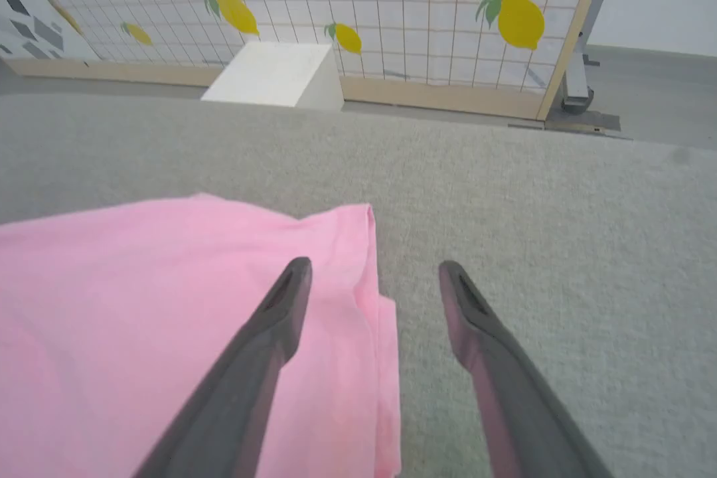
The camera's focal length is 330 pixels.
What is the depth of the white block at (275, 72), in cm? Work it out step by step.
Physical size ≈ 25.1 cm
Opposite edges: (224, 68), (338, 78)
Size in pixels = √((338 - 224)² + (78 - 68)²) = 114 px
Distance = focal length × physical size / size in pixels = 330 × 25.1 / 114 = 72.7 cm
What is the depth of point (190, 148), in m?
0.255
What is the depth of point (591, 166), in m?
0.206
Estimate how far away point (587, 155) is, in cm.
21.3
